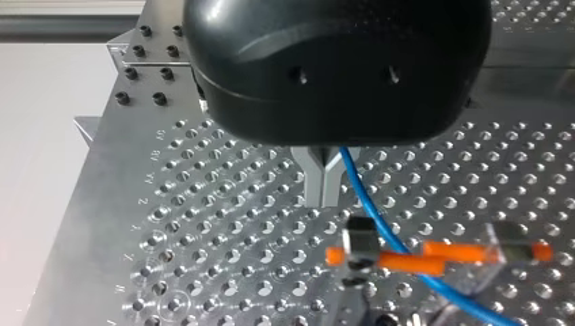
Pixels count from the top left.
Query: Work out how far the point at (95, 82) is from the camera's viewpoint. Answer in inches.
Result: 16.1 in.
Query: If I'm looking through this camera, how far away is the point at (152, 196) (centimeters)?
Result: 27.6 cm.
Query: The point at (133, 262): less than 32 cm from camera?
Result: Yes.
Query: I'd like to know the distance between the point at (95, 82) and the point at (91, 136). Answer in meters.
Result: 0.104 m.
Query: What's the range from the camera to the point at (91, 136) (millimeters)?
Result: 331 mm.
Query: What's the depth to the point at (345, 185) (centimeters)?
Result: 28.1 cm.
